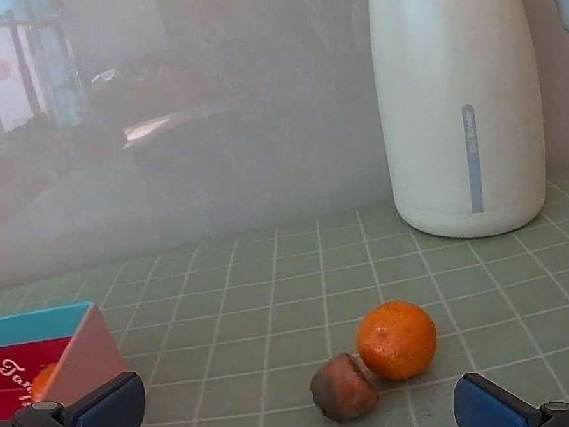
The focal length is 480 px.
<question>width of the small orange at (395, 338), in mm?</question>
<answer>39</answer>
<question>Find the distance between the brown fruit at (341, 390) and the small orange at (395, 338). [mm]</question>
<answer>35</answer>
